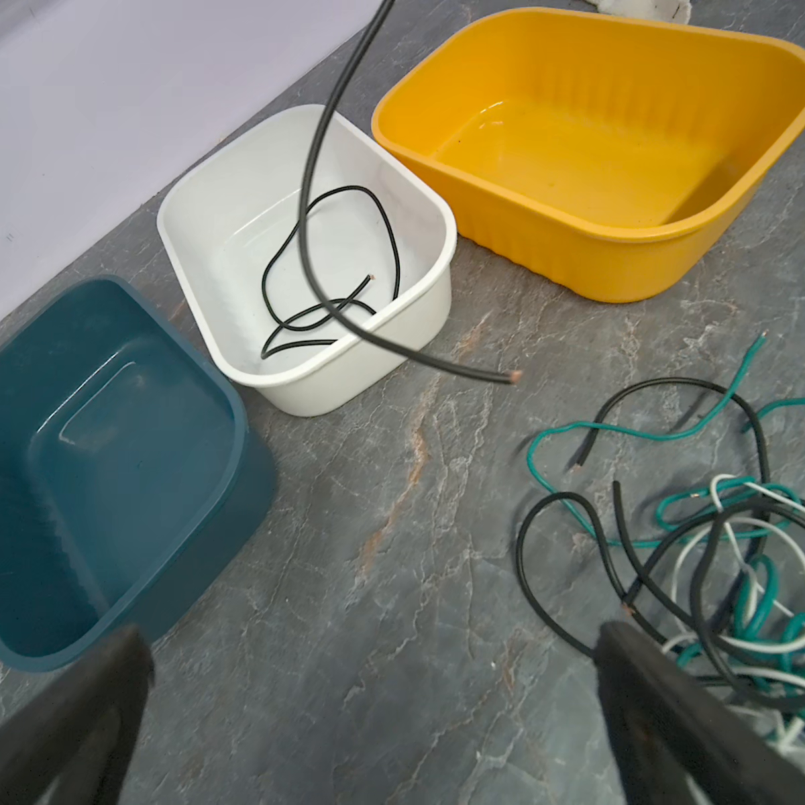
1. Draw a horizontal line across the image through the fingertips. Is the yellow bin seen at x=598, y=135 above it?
Yes
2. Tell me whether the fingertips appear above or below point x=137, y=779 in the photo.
Above
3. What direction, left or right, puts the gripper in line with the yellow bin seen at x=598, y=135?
Right
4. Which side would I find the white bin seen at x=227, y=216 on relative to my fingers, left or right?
Left
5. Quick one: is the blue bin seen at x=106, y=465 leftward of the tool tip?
Yes
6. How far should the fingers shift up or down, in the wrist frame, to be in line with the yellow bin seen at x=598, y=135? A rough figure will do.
Up 4 inches
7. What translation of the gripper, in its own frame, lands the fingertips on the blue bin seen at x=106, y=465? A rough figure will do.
Left 7 inches, down 4 inches, forward 9 inches
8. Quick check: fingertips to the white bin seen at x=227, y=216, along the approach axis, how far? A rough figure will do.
15 inches
